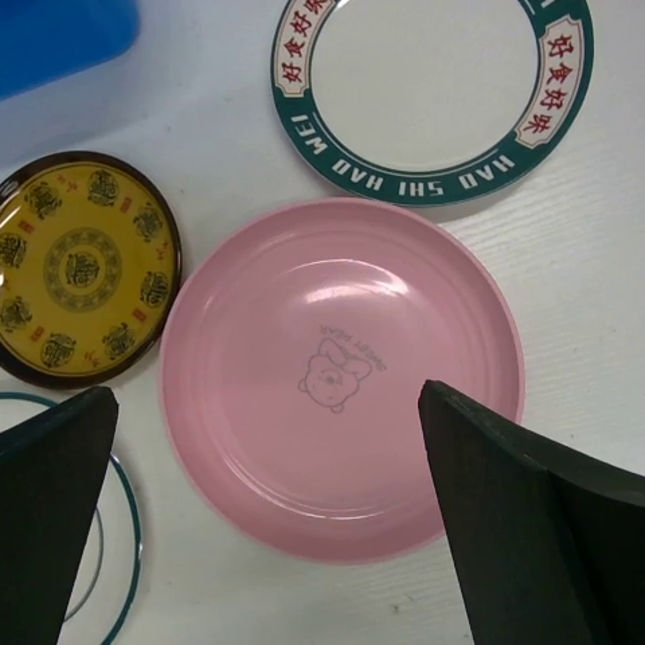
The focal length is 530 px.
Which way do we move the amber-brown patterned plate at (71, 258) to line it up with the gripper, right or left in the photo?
right
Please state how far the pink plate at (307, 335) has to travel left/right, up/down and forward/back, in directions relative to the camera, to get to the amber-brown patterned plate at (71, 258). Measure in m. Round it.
0.15 meters left; 0.05 meters up; 0.03 meters forward
